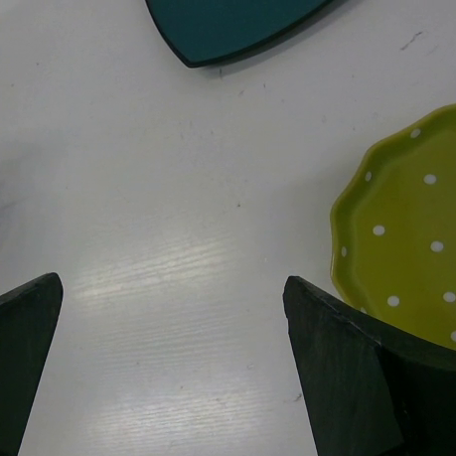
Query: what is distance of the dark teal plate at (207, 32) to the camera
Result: About 0.338 metres
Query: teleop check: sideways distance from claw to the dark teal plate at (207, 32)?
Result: 0.022 metres right
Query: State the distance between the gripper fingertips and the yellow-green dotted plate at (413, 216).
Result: About 0.212 metres
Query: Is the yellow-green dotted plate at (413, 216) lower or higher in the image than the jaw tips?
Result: Higher
